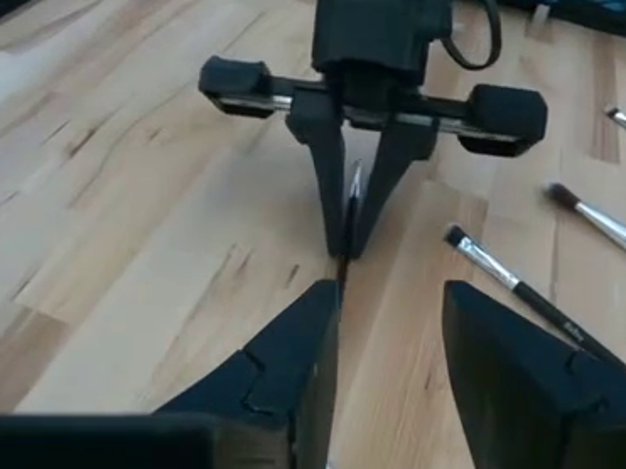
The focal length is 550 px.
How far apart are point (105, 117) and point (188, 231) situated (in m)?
0.12

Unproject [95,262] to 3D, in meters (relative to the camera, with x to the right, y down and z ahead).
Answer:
(-0.114, 0.014, 0.294)

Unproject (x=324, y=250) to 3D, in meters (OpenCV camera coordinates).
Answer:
(0.007, 0.009, 0.311)

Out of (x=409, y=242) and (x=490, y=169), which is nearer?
(x=409, y=242)

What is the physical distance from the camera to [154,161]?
0.35 meters

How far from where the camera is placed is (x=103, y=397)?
0.25m

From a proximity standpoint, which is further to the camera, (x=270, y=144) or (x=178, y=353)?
(x=270, y=144)

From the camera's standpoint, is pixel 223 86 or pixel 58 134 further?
pixel 58 134

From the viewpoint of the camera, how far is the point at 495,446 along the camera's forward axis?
0.263ft

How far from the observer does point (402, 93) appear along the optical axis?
288mm

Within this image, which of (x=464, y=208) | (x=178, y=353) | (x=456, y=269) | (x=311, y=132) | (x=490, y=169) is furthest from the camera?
(x=490, y=169)

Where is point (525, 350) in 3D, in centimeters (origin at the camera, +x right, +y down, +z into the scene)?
(2.9, 1.6, 7.4)

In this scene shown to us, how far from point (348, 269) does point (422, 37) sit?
127 millimetres

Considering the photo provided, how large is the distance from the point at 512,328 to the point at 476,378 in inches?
0.42

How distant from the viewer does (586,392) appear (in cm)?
6.3

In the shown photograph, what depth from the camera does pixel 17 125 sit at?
358 mm

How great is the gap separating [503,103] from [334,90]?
8.8 cm

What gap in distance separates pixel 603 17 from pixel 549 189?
268mm

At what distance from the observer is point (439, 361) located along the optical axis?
0.27 m

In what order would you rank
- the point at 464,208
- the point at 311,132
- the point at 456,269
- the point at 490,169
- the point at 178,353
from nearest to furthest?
the point at 178,353, the point at 311,132, the point at 456,269, the point at 464,208, the point at 490,169

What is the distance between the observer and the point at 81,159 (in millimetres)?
343

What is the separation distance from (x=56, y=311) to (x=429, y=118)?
211 millimetres

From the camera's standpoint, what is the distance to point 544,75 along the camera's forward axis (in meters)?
0.45
